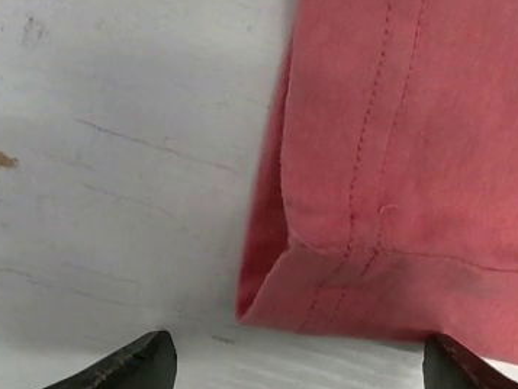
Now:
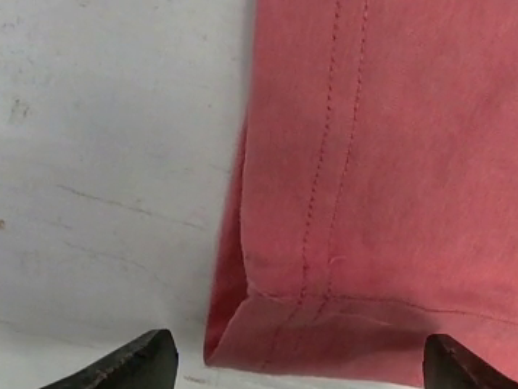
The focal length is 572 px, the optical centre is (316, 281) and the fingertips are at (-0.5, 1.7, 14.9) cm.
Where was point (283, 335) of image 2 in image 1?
[325, 291]
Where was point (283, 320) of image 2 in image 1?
[327, 274]
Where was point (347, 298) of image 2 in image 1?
[398, 252]
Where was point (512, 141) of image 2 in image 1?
out of view
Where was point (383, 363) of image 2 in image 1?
[434, 325]
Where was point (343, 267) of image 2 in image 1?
[394, 217]
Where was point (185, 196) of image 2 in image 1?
[218, 134]
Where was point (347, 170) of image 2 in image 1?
[403, 106]
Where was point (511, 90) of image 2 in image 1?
out of view
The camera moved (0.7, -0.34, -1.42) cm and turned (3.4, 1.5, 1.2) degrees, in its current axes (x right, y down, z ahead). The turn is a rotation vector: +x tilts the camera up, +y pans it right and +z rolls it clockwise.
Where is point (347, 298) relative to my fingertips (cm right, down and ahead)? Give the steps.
In image 1: (398, 252)
Lens distortion: small
Without the rotation = (398, 252) rotated by (-3.4, -1.5, -1.2) degrees = (382, 284)
Disparity in x = 382 - 347 = 35 px
Pixels from centre = 382 - 316 = 66 px
Depth = (focal length · move right - pixels from centre · move ahead) / disparity = (572 · 0.7 - 66 · (-1.42)) / 35 = (400.4 - (-93.72)) / 35 = 494.12 / 35 = 14.1 cm
Right of the camera = (x - centre x) · depth / focal length = (347 - 316) · 14.1 / 572 = 0.8 cm
Down from the camera = (y - centre y) · depth / focal length = (298 - 281) · 14.1 / 572 = 0.4 cm
From the fingertips = (right, down, depth) - fingertips = (0.8, 0.4, 14.1) - (-0.5, 1.7, 14.9) = (1.3, -1.3, -0.8) cm
Between the fingers? maybe
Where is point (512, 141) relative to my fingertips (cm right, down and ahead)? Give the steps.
In image 1: out of view, so can't triangulate
Depth by eye ≈ 13.6 cm
Right of the camera = (x - centre x) · depth / focal length = (512 - 316) · 13.6 / 572 = 4.7 cm
Down from the camera = (y - centre y) · depth / focal length = (141 - 281) · 13.6 / 572 = -3.3 cm
From the fingertips = (right, down, depth) - fingertips = (4.7, -3.3, 13.6) - (-0.5, 1.7, 14.9) = (5.2, -5.0, -1.3) cm
Between the fingers? no
